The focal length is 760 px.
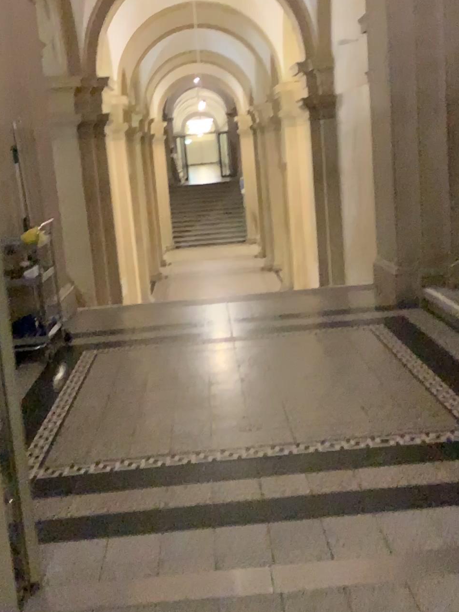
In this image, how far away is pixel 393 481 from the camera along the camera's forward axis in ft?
10.5

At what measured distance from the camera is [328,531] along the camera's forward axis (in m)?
2.85

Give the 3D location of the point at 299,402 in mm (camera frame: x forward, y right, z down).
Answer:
(4229, 387, 527)

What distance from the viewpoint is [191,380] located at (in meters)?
4.73

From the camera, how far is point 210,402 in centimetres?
433

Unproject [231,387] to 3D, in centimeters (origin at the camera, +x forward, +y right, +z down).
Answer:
(454, 1, 48)

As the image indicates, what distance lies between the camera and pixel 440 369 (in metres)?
4.57

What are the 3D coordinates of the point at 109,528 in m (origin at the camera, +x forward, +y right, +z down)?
(3.00, -0.47, 0.86)

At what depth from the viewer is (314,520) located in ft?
9.64

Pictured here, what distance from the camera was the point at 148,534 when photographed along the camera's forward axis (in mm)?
2920

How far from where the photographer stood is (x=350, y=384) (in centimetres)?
445

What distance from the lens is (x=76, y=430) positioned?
404 centimetres
